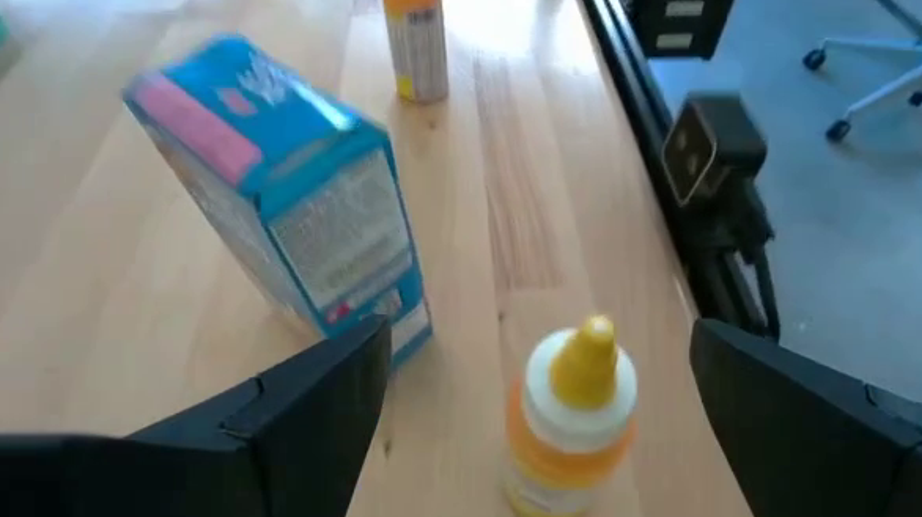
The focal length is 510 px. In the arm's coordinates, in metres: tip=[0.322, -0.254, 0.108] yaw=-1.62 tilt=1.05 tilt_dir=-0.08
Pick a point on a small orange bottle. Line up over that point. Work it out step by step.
Small orange bottle: at (570, 425)
Going straight down, the gripper lands at: (531, 376)
Gap right in the image ≈ 0.008 m
Gap up in the image ≈ -0.013 m
Image right, in the arm's axes = (cos(yaw), sin(yaw)) = (cos(-1.62), sin(-1.62)) = (-0.049, -0.999)
Image up, in the arm's axes = (-sin(yaw), cos(yaw)) = (0.999, -0.049)
Move = gap right × image right + gap up × image up = 0.008 × (-0.049, -0.999) + (-0.013) × (0.999, -0.049) = (-0.013, -0.007) m
Goal = tip + move = (0.322, -0.254) + (-0.013, -0.007) = (0.309, -0.261) m
Length of the move = √((-0.013)² + (-0.007)²) = 0.015 m
Already lined up (within 0.02 m)? 0.015 < 0.02, so yes
